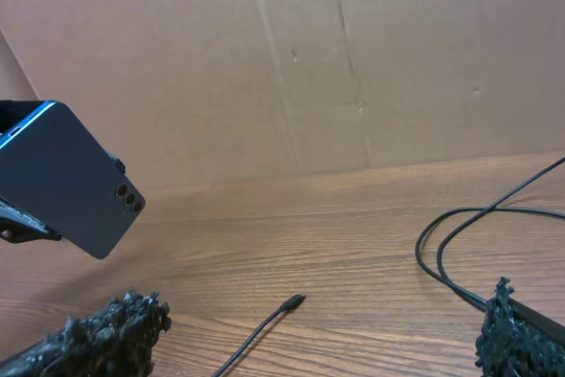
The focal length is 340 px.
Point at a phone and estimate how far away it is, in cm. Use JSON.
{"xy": [60, 179], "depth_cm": 27.3}
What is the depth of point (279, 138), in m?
0.685
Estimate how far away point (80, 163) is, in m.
0.285
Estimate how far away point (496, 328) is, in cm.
8.9
